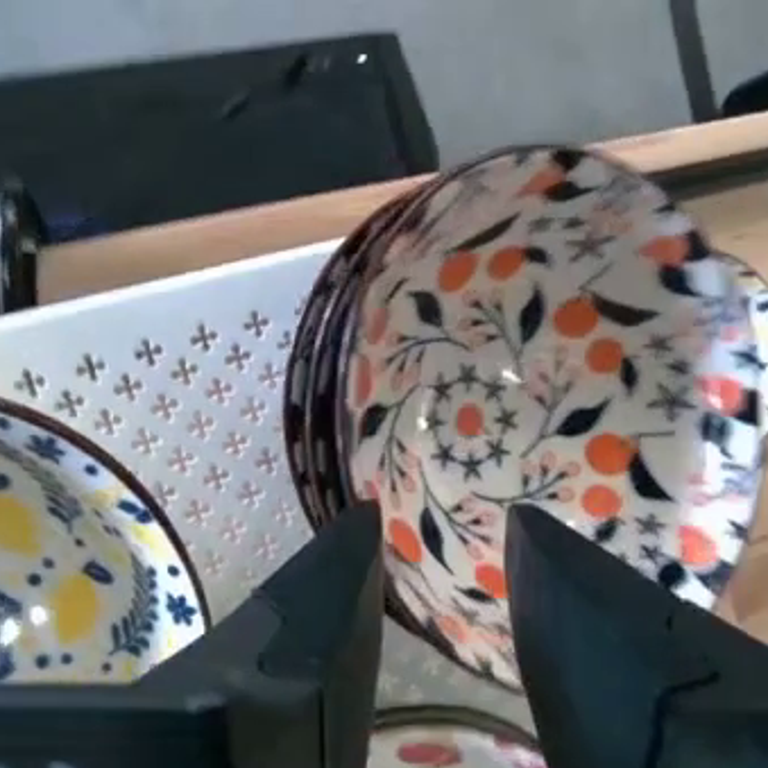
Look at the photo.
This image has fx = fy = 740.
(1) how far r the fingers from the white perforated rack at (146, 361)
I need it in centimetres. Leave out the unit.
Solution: 13.0
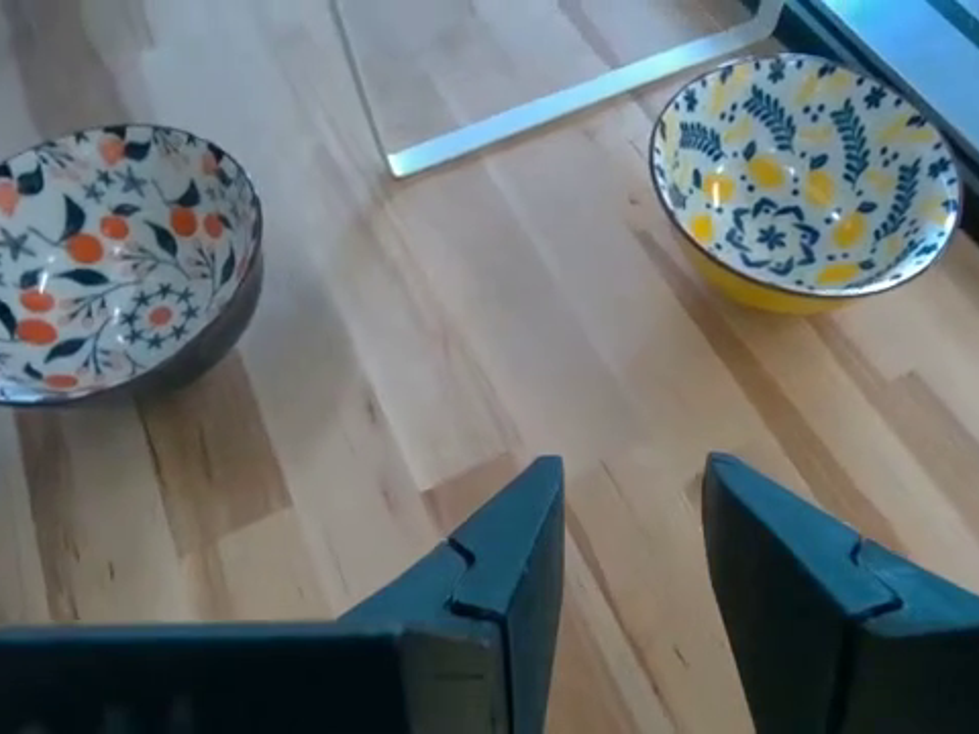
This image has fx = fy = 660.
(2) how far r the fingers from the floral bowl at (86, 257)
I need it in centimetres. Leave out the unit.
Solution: 28.0
